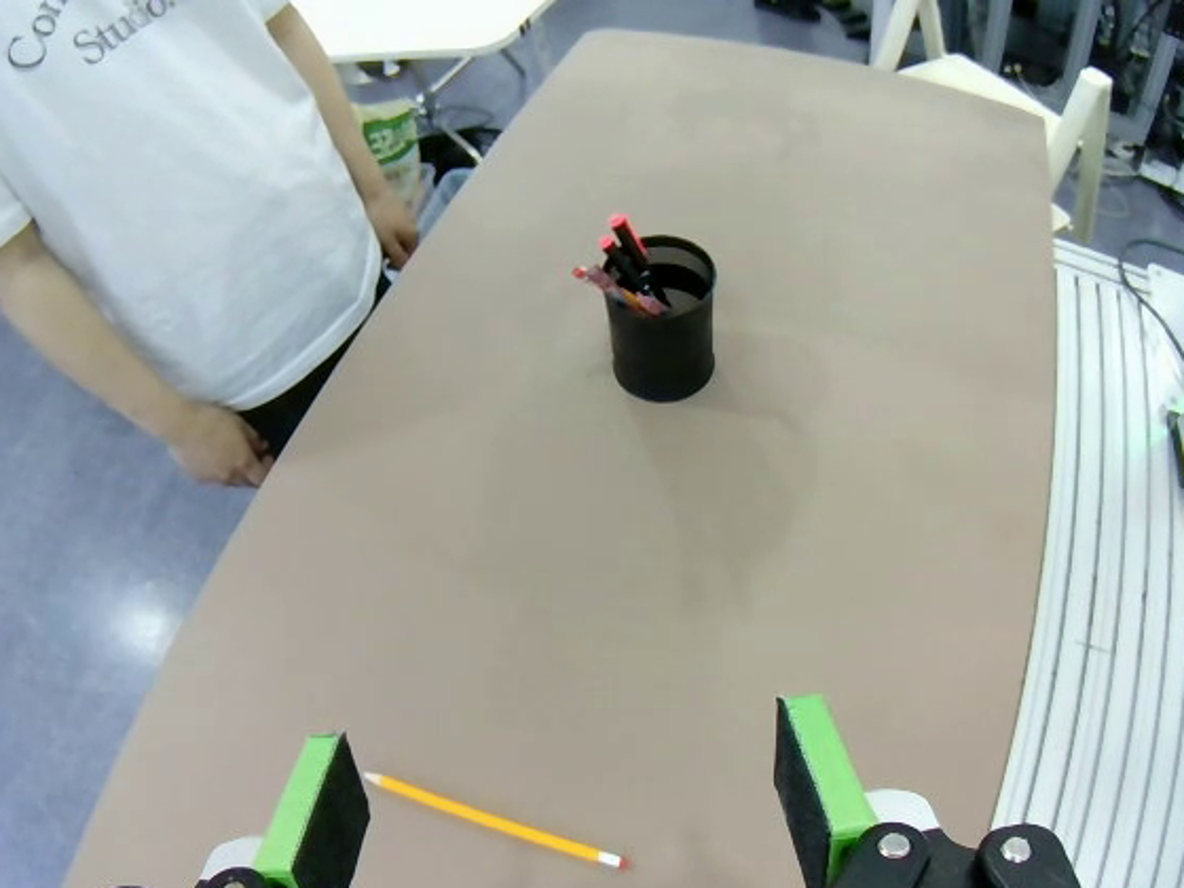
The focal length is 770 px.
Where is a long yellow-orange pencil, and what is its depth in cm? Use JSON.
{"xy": [394, 785], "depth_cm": 48.1}
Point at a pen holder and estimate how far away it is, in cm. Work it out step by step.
Location: (662, 352)
Edge pixels: (658, 400), (661, 238)
Apparent size = sqrt((661 - 658)^2 + (400 - 238)^2) = 162 px
Actual size ≈ 12.5 cm
Distance = focal length * actual size / apparent size = 770 * 12.5 / 162 = 59.4 cm
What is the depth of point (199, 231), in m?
0.63
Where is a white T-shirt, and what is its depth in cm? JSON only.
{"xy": [144, 125], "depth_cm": 53.2}
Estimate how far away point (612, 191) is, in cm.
71.7
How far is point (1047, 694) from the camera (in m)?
0.56
